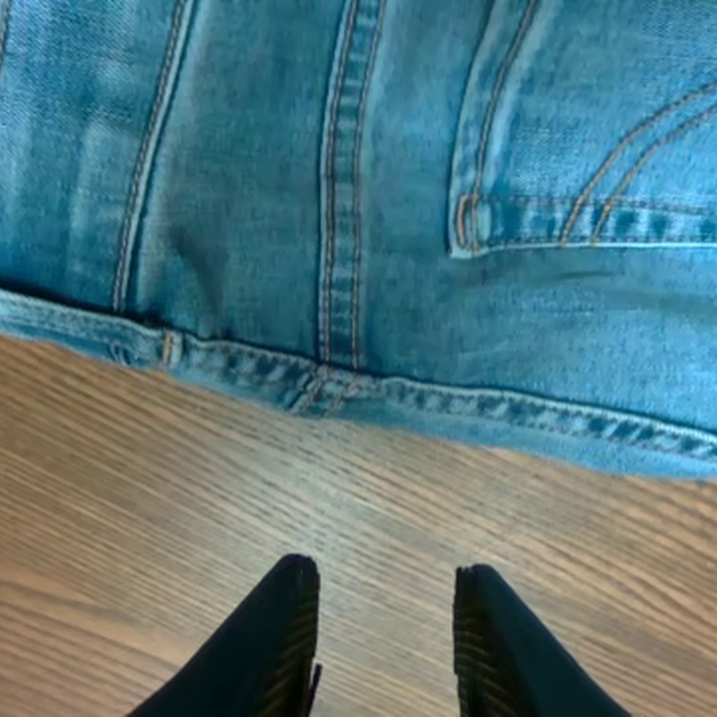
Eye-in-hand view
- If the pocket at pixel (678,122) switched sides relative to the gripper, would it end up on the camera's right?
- No
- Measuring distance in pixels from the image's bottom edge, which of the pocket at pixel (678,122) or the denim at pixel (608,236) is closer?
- The denim
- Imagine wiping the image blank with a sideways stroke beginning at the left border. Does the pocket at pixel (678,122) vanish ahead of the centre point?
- No
